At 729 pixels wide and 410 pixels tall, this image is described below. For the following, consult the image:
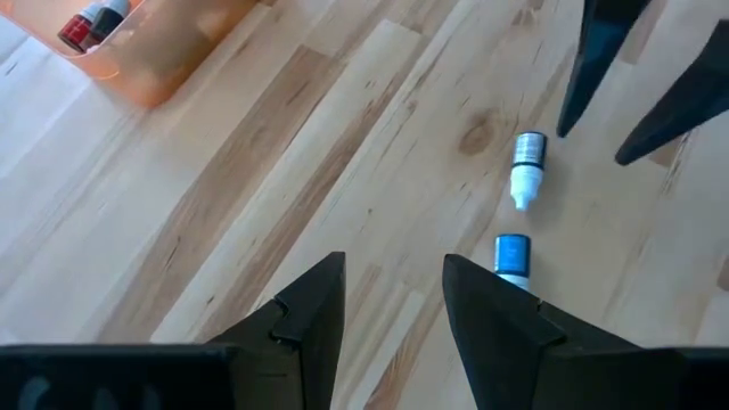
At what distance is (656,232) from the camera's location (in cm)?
22.2

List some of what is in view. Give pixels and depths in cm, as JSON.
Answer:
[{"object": "blue-bodied bottle", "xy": [514, 251], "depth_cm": 20.8}]

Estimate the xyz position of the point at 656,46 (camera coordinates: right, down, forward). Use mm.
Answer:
(206, -116, 260)

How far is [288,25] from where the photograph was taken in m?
0.293

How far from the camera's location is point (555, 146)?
244 millimetres

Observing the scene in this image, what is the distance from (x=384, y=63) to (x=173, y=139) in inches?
6.51

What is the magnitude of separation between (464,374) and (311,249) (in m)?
0.116

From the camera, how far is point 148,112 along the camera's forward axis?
11.01 inches

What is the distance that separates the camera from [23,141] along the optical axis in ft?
0.920

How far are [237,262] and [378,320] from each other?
0.098 metres

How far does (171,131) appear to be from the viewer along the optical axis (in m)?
0.272

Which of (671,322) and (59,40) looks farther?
(59,40)

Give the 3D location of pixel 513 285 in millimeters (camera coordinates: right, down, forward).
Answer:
(33, 18, 84)

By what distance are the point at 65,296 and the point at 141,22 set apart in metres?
0.186

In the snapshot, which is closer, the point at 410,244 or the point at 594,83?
the point at 594,83

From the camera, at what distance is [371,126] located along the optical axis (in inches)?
10.20

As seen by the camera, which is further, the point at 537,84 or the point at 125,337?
the point at 537,84

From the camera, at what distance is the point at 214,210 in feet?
0.822
